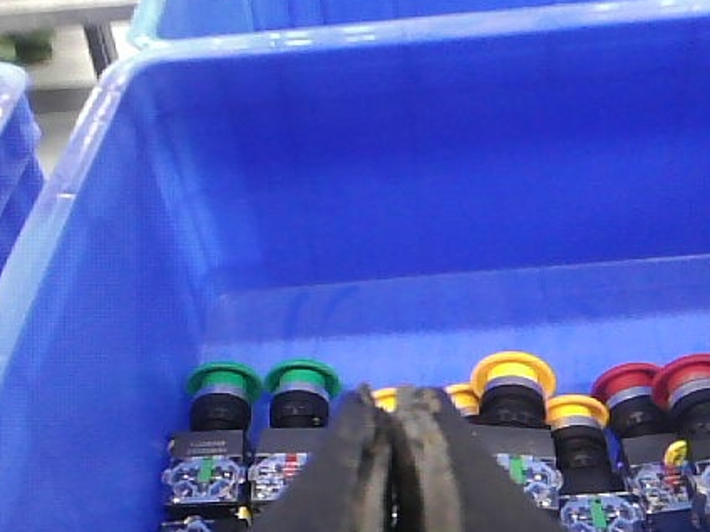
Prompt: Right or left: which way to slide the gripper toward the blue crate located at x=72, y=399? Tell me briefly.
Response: Left, that's it.

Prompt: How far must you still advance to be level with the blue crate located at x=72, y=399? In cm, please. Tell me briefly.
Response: Roughly 16.5 cm ahead of the tips.

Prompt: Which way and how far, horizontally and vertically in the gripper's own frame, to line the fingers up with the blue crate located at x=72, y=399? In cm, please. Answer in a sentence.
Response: Move the gripper 11.1 cm to the left and 7.8 cm down.

